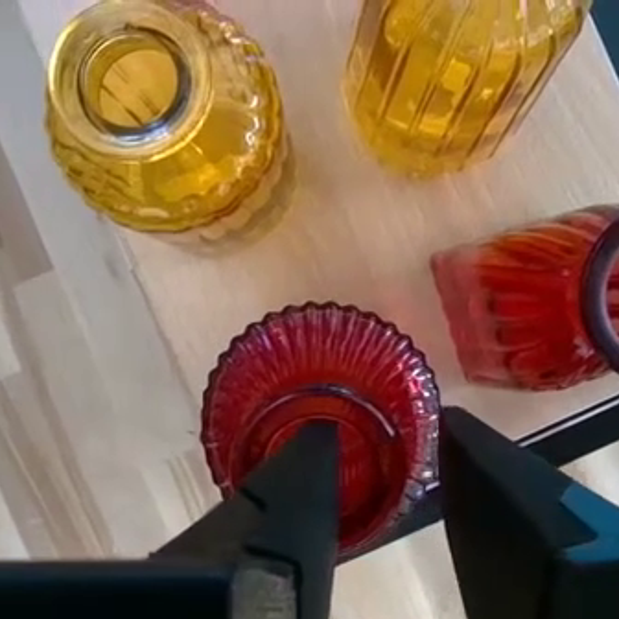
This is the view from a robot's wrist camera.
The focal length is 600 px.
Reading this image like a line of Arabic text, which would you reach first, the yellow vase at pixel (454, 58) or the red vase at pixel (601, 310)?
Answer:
the red vase
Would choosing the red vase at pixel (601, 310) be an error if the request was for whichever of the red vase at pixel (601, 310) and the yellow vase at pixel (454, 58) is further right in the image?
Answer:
no
